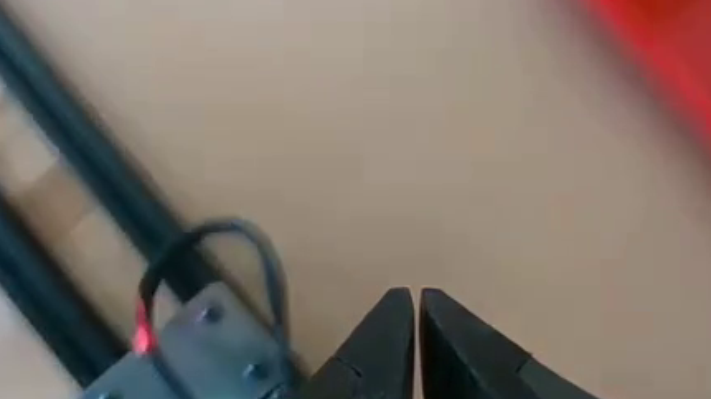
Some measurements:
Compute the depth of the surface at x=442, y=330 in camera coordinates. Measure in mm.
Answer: That's 83 millimetres.
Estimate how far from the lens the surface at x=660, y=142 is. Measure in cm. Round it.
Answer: 26 centimetres, roughly.
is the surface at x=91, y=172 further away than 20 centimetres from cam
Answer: yes
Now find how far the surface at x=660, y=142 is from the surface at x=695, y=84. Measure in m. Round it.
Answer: That's roughly 0.03 metres.
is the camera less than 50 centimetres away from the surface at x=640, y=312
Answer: yes
